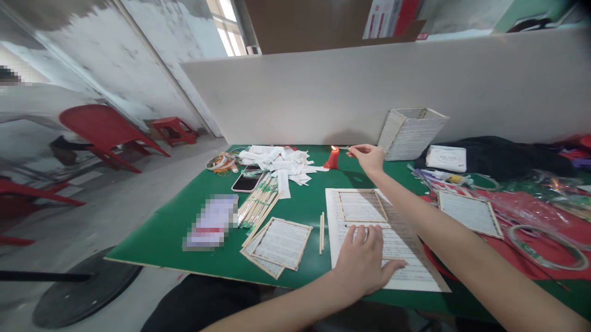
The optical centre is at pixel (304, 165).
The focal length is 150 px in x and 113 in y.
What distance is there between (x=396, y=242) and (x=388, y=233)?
2.5 cm

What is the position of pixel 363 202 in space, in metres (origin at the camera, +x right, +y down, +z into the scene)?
(0.160, 0.134, 0.393)

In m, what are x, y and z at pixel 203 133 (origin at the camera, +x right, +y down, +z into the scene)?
(-1.858, -0.771, 2.699)

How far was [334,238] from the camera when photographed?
0.318 metres

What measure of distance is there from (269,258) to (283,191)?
0.207 metres

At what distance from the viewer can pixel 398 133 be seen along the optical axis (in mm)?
451

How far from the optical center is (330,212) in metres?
0.373

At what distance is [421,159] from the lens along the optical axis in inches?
20.61

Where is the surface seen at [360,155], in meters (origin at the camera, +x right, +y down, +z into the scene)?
(0.147, -0.032, 0.382)

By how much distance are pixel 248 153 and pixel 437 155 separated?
651mm

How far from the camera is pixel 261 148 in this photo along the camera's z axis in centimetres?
56.0

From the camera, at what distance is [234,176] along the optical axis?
520mm

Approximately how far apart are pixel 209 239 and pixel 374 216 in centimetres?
38.9

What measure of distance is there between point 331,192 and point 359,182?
0.383 ft

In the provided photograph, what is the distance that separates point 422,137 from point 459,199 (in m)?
0.253

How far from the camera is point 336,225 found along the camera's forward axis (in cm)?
34.3

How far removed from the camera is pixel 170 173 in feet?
5.581

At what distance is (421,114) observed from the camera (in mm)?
509
